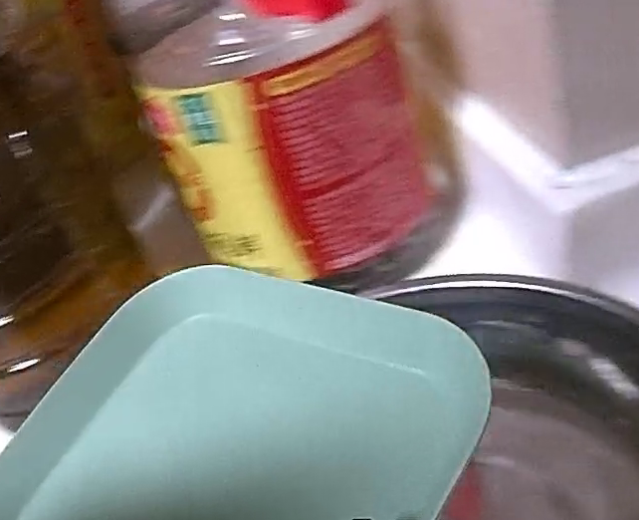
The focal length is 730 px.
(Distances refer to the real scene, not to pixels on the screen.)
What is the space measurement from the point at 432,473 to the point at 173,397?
3.13 inches

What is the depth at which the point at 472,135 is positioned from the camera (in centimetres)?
32.6

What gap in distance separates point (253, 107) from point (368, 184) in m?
0.06

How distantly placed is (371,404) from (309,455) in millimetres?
20

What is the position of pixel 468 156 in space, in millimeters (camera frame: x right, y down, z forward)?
(68, -49, 340)

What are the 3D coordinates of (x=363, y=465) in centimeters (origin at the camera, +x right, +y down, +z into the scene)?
(1.0, 4.8, 16.8)

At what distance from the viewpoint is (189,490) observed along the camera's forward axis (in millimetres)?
180

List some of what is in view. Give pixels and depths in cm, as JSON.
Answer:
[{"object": "steel bowl", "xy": [613, 431], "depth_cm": 22.7}, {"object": "pale green square plastic plate", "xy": [225, 431], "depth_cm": 18.9}]

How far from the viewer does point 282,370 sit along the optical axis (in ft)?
0.65

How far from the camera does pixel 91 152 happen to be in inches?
12.20

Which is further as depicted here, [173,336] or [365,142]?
[365,142]

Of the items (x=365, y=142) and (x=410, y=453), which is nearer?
(x=410, y=453)

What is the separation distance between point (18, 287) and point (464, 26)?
0.714ft

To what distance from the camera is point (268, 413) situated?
18.8cm

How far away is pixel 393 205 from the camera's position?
12.60 inches

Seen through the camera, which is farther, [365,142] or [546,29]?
[365,142]

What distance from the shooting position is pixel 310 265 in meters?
0.32

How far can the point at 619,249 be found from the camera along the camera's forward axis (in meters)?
0.28
